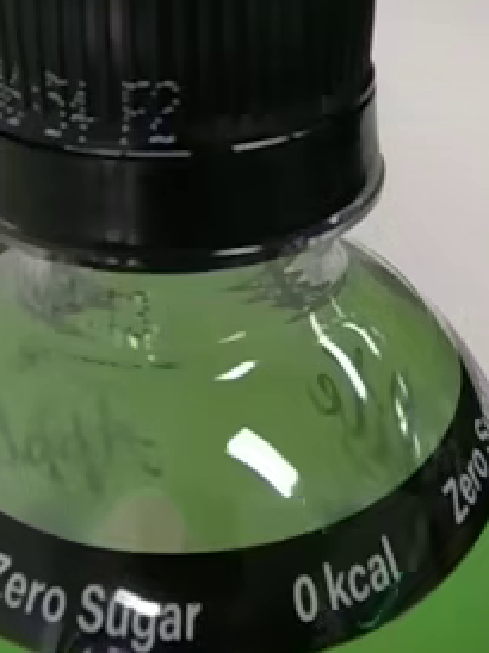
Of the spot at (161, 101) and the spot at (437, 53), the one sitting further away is the spot at (437, 53).
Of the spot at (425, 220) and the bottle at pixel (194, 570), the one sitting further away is the spot at (425, 220).
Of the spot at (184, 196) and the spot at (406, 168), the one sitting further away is the spot at (406, 168).
